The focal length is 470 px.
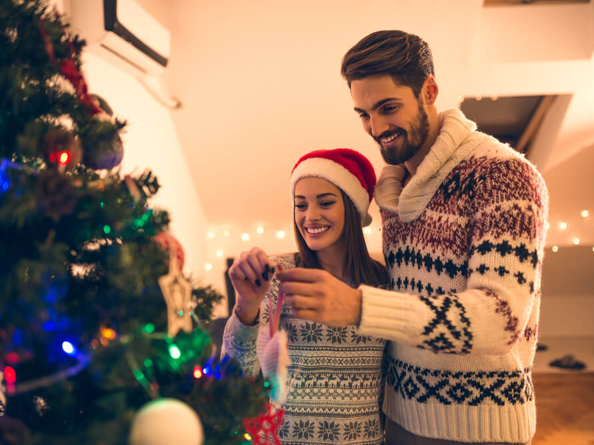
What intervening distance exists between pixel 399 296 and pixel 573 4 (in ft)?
8.64

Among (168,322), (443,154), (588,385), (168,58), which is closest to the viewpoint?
(168,322)

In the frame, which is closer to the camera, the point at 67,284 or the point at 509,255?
the point at 67,284

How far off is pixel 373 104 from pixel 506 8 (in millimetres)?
2133

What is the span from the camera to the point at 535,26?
268 cm

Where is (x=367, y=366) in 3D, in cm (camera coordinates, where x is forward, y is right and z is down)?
(108, 16, 33)

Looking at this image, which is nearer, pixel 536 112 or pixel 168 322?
pixel 168 322

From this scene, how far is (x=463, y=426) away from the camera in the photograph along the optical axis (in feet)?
3.14

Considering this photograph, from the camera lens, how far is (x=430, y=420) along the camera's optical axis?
99 centimetres

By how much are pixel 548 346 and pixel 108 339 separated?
14.6 ft

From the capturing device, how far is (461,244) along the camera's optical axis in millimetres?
943

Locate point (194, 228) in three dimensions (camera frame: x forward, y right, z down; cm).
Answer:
(388, -85, 5)

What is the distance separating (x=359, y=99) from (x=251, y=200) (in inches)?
117

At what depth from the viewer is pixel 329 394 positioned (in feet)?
3.43

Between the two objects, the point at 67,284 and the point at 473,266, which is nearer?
the point at 67,284

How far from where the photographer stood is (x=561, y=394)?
3163mm

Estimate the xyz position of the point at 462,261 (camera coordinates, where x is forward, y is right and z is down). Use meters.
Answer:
(0.94, 0.33, 0.08)

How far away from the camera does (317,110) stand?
3251 mm

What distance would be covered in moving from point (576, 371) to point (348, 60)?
3482 mm

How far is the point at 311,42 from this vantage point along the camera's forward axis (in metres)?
2.75

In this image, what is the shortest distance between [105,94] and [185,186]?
4.41ft

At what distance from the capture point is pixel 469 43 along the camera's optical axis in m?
2.68

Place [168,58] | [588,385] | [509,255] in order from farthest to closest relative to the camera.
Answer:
[588,385], [168,58], [509,255]
